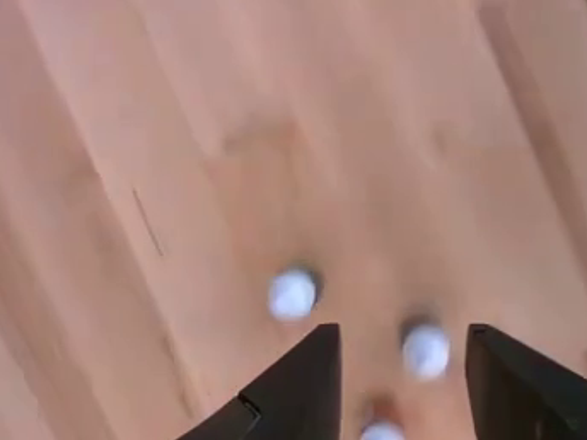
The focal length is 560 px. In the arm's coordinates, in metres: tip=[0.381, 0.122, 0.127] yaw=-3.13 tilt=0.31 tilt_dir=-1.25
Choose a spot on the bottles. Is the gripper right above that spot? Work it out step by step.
Bottles: pixel (424, 352)
Spot straight below the gripper: (417, 284)
Error right in the image ≈ 0.002 m
Error up in the image ≈ -0.021 m
Image right, in the arm's axes = (cos(yaw), sin(yaw)) = (cos(-3.13), sin(-3.13)) = (-1.000, -0.012)
Image up, in the arm's axes = (-sin(yaw), cos(yaw)) = (0.012, -1.000)
Move = error right × image right + error up × image up = 0.002 × (-1.000, -0.012) + (-0.021) × (0.012, -1.000) = (-0.002, 0.021) m
Goal = tip + move = (0.381, 0.122) + (-0.002, 0.021) = (0.379, 0.143) m
Distance to move = √((-0.002)² + 0.021²) = 0.021 m
Lined up (within 0.02 m)? 0.021 ≥ 0.02, so no
